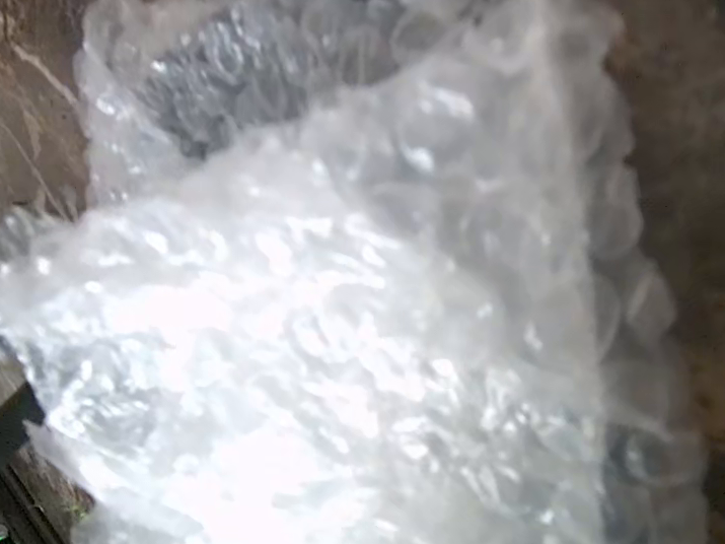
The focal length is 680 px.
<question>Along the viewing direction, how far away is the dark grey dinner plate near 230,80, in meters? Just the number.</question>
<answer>0.113</answer>
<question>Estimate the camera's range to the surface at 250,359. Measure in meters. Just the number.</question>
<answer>0.085</answer>
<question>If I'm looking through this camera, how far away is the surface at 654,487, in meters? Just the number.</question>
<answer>0.068</answer>
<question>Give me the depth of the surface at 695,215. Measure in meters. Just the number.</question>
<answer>0.081</answer>
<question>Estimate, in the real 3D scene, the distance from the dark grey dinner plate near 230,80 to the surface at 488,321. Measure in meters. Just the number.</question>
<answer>0.064</answer>
